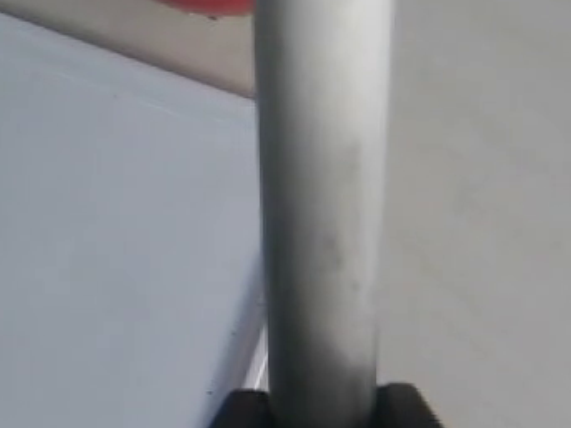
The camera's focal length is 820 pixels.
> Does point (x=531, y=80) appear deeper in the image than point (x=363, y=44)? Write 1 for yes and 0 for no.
1
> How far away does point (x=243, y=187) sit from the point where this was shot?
38 centimetres
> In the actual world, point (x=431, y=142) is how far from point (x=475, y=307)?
8 centimetres
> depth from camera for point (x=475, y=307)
38 centimetres
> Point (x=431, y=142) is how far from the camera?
38 centimetres
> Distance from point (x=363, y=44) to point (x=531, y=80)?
33 centimetres
